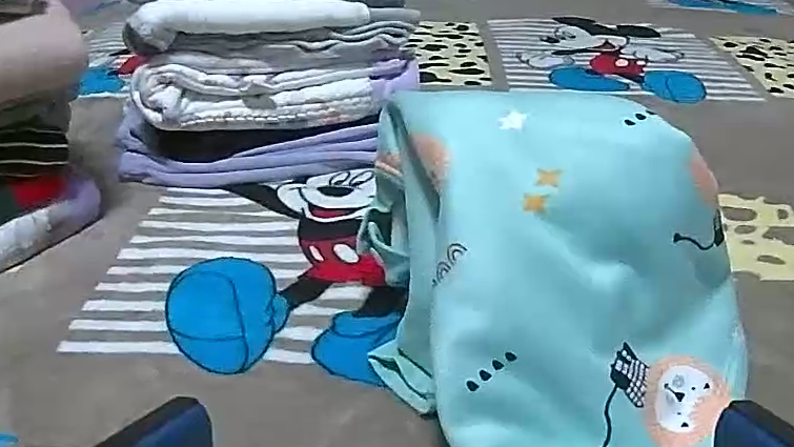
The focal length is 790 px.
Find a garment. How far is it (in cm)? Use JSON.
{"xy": [574, 348], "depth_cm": 35.1}
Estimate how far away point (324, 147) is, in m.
0.663
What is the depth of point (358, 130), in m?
0.671
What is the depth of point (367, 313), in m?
0.477
